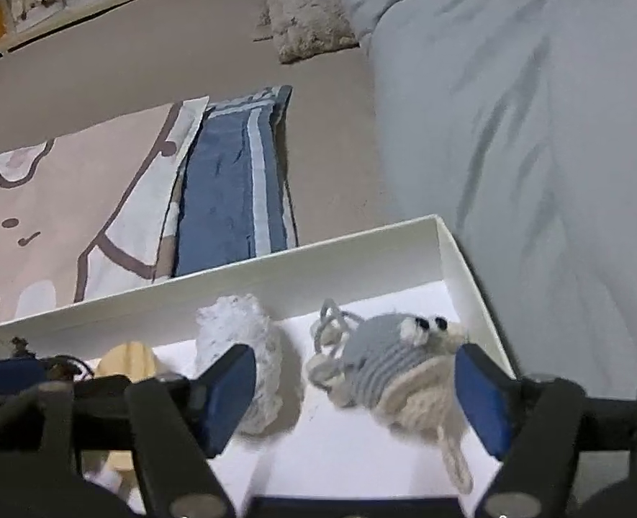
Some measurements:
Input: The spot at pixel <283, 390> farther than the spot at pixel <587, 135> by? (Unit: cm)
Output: The gap is 7.2 cm.
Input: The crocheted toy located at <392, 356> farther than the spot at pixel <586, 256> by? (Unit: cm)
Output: The gap is 3.8 cm.
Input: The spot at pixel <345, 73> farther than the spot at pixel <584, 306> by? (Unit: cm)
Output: The gap is 38.9 cm.
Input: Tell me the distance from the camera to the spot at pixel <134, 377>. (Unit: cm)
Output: Estimated at 29.6 cm.
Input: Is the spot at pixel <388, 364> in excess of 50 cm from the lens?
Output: nope
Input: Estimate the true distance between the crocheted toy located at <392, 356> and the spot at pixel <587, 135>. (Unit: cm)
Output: Around 13.6 cm.
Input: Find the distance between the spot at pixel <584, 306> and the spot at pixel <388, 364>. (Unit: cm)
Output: Just about 9.0 cm.
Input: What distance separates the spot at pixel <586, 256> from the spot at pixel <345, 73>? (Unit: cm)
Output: Close to 45.0 cm.
